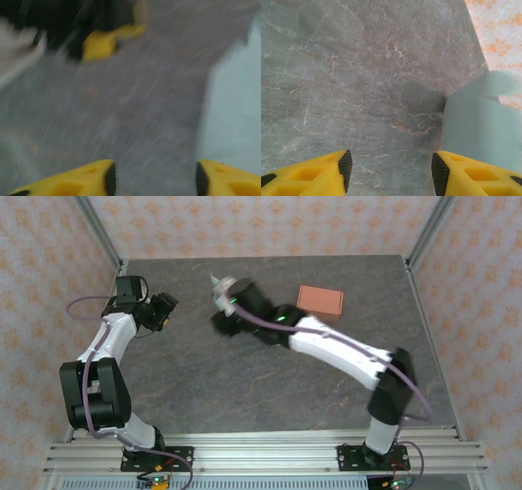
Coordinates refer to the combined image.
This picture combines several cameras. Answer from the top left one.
sideways alignment to the flat pale blue cut-out sheet at [249, 115]: right 6.4 in
forward distance from the gripper tips along the tool axis to the flat pale blue cut-out sheet at [249, 115]: 9.0 in
